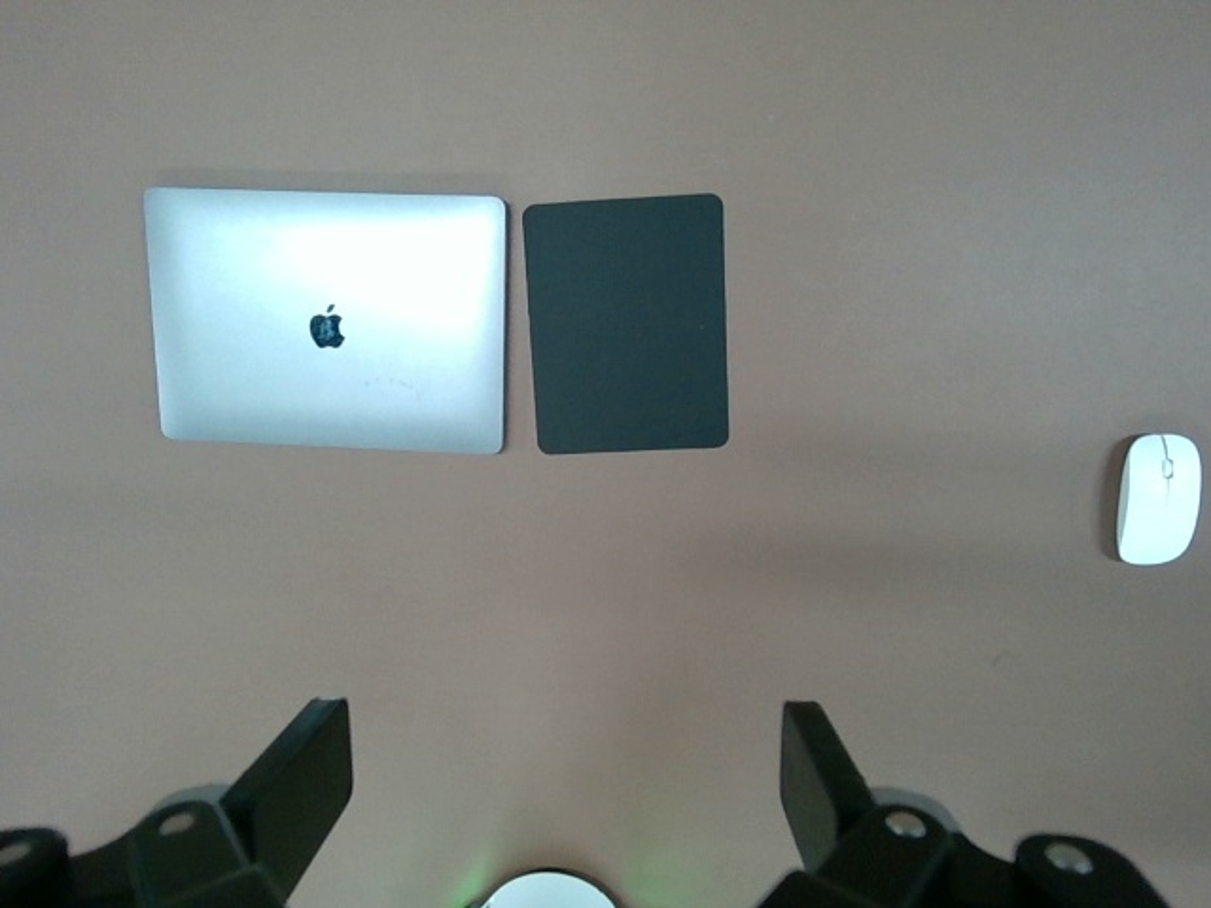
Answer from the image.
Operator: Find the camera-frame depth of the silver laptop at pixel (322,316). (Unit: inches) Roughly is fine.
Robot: approx. 24 inches
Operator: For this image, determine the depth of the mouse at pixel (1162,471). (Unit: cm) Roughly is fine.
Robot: approx. 60 centimetres
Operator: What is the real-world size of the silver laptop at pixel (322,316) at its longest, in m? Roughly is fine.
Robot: approx. 0.30 metres
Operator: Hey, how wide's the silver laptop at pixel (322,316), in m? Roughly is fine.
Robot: approx. 0.21 metres
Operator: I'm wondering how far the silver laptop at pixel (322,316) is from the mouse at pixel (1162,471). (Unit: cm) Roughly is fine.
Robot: approx. 71 centimetres
